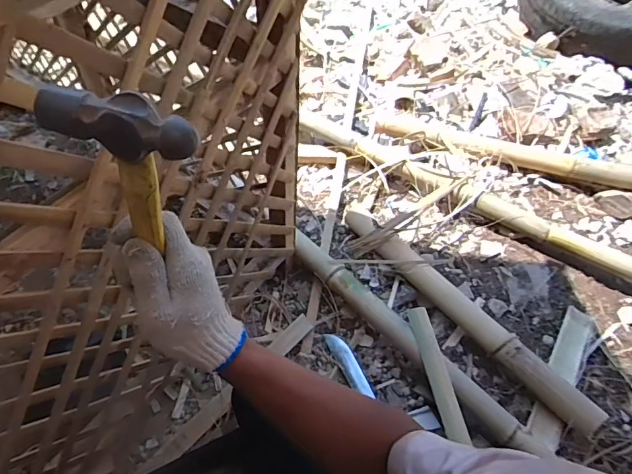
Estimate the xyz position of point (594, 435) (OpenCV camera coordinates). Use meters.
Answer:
(0.526, 0.379, 0.905)

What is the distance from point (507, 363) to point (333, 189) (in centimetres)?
56.9

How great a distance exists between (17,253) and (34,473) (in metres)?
0.384

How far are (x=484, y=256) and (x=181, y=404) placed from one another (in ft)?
2.499

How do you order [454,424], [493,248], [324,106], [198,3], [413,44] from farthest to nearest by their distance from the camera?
[413,44], [324,106], [493,248], [454,424], [198,3]

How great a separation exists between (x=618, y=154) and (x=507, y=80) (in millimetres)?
369

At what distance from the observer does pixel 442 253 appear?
109.6cm

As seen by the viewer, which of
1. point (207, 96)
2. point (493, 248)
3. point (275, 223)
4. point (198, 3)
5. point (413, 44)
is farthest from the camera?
point (413, 44)

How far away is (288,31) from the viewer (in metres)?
0.583

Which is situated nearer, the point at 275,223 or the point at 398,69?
the point at 275,223

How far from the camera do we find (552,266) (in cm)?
108.8

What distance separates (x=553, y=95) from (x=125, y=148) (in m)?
1.393

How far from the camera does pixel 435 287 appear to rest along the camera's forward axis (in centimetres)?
98.3

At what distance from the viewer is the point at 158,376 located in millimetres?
871

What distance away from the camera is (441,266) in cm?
108.6

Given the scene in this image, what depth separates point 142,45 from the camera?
1.331 ft

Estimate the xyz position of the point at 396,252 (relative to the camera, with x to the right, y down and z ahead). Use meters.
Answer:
(0.177, 0.035, 1.040)

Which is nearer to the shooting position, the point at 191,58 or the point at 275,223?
the point at 191,58

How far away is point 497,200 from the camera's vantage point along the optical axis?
1.123 metres

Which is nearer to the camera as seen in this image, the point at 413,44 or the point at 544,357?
the point at 544,357

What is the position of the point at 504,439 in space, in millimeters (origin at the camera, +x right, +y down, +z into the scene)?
(332, 362, 828)

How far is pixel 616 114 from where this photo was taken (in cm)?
143.0

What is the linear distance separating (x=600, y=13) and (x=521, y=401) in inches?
47.73
